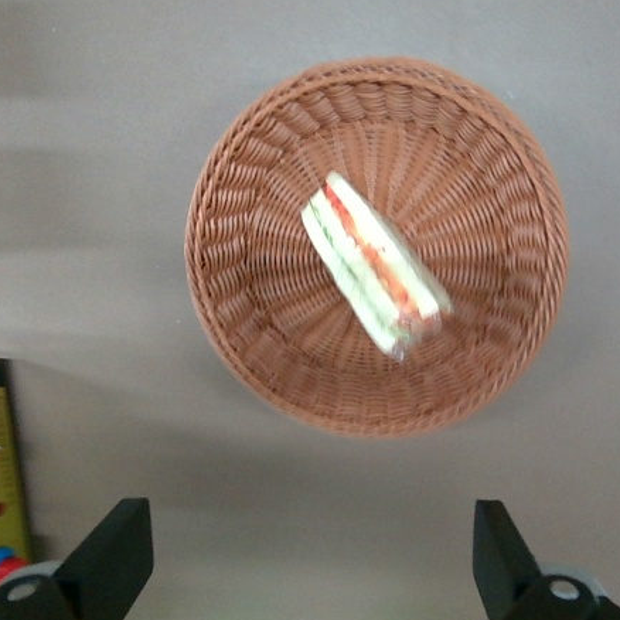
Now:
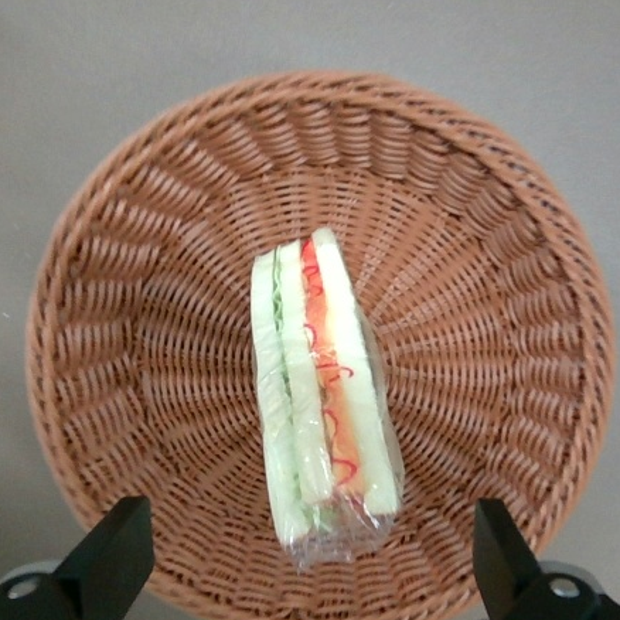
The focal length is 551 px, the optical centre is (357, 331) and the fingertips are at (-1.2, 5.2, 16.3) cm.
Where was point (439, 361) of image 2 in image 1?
[444, 218]
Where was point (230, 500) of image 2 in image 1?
[359, 369]
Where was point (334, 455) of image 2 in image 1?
[393, 295]
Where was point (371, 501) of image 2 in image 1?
[423, 310]
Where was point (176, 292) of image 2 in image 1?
[265, 257]
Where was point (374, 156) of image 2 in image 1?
[339, 112]
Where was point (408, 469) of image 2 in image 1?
[459, 296]
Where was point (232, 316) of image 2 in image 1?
[305, 254]
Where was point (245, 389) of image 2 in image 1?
[335, 295]
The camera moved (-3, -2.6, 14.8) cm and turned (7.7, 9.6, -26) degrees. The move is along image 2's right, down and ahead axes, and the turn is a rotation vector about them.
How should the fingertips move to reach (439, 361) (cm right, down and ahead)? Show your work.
Same point in image 1: (444, 218)
Lens distortion: small
Corrected for the turn = (444, 218) rotated by (-7.7, -9.6, 26) degrees = (376, 320)
Disparity in x = 376 − 439 = -63 px
Pixels from centre = 376 − 357 = 19 px
Depth = (focal length × move right − pixels from centre × move ahead) / disparity = (551 × (-3) − 19 × 14.8) / (-63) = (-1653 − 281.2) / (-63) = -1934.2 / (-63) = 30.7 cm
Right of the camera = (x − centre x) × depth / focal length = (439 − 357) × 30.7 / 551 = 4.6 cm
Down from the camera = (y − centre y) × depth / focal length = (361 − 331) × 30.7 / 551 = 1.7 cm
From the fingertips = (right, down, depth) − fingertips = (4.6, 1.7, 30.7) − (-1.2, 5.2, 16.3) = (5.8, -3.5, 14.4) cm
Would closing now pinch that exact spot? no
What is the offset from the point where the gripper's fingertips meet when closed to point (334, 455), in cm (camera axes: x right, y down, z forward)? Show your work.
Same point in image 1: (393, 295)
Lens distortion: small
Corrected for the turn = (393, 295) rotated by (-7.7, -9.6, 26) degrees = (299, 366)
Disparity in y = 366 − 455 = -89 px
Pixels from centre = 366 − 331 = 35 px
Depth = (focal length × move down − pixels from centre × move ahead) / disparity = (551 × (-2.6) − 35 × 14.8) / (-89) = (-1432.6 − 518) / (-89) = -1950.6 / (-89) = 21.9 cm
Right of the camera = (x − centre x) × depth / focal length = (334 − 357) × 21.9 / 551 = -0.9 cm
Down from the camera = (y − centre y) × depth / focal length = (455 − 331) × 21.9 / 551 = 4.9 cm
From the fingertips = (right, down, depth) − fingertips = (-0.9, 4.9, 21.9) − (-1.2, 5.2, 16.3) = (0.3, -0.3, 5.6) cm
Would closing now pinch that exact spot? no
